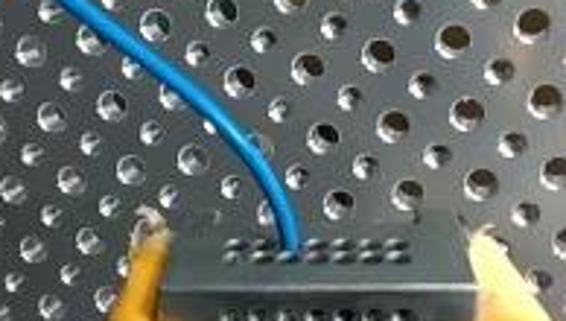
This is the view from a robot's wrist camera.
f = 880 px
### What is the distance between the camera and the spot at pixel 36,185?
It's 27.1 centimetres away.

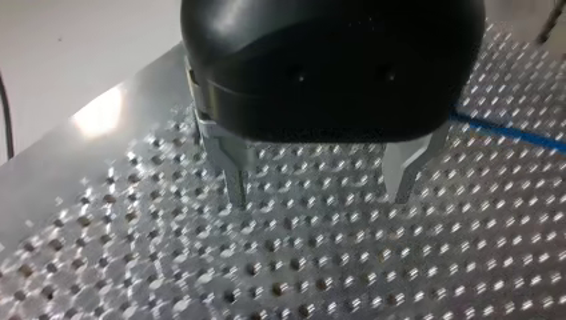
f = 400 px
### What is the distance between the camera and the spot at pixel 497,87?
It's 36.9 centimetres away.

